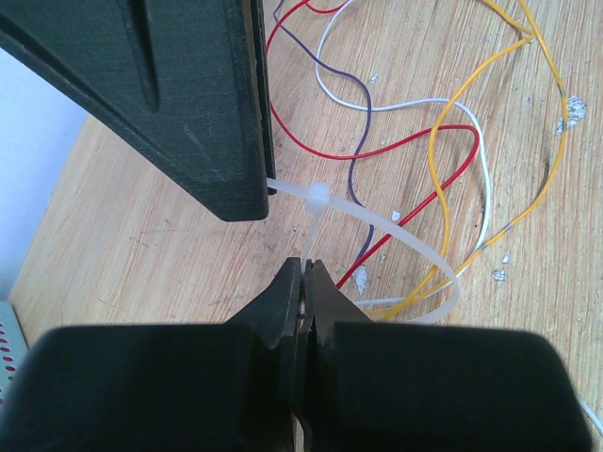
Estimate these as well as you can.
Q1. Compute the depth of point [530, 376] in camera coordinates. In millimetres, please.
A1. 31 mm

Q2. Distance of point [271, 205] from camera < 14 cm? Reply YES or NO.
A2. NO

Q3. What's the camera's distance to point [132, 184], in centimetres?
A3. 35.3 cm

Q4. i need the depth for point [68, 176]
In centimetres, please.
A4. 45.0 cm

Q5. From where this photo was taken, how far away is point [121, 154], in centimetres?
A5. 38.6 cm

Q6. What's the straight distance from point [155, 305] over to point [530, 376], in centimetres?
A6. 27.9 cm

